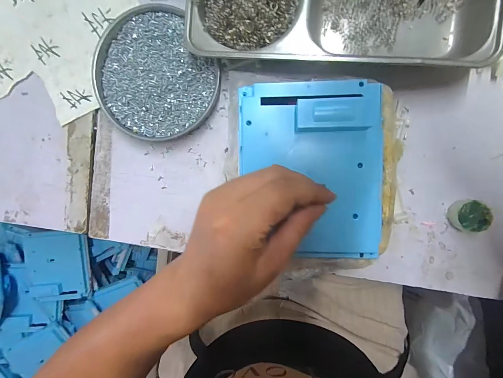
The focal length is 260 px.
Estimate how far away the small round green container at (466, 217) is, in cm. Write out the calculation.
Edge pixels: (446, 215), (493, 215)
Real span ≈ 4.8 cm
Span in pixels = 493 − 446 = 47 px
Depth = focal length × real span / span in pixels = 260 × 4.8 / 47 = 26.6 cm
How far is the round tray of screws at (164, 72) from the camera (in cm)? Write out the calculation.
Edge pixels: (155, 3), (155, 141)
Real span ≈ 15.3 cm
Span in pixels = 141 − 3 = 138 px
Depth = focal length × real span / span in pixels = 260 × 15.3 / 138 = 28.8 cm
